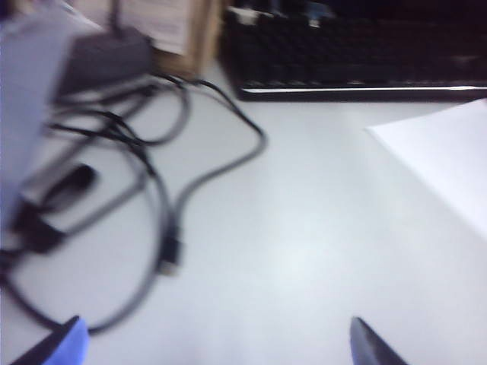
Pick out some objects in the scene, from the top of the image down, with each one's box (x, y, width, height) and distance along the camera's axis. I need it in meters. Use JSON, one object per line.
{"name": "white paper sheet", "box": [74, 0, 117, 55], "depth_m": 0.330}
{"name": "cardboard box", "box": [155, 0, 66, 78], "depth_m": 0.342}
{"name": "black cable", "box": [108, 0, 13, 35], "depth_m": 0.321}
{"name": "black keyboard", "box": [221, 11, 266, 89], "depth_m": 0.363}
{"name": "black power adapter", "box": [55, 27, 99, 74], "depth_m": 0.286}
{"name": "black cable", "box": [2, 81, 265, 254], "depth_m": 0.283}
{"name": "white paper sheet", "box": [368, 99, 119, 141], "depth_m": 0.362}

